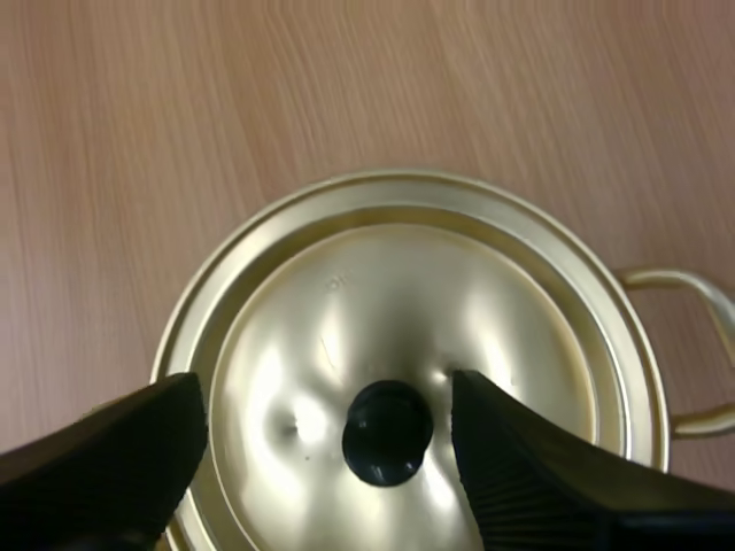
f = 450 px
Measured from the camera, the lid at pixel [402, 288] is 16 centimeters away.
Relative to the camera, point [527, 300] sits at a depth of 16 centimeters.
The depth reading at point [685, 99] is 22 centimeters.
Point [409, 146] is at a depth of 23 centimeters.
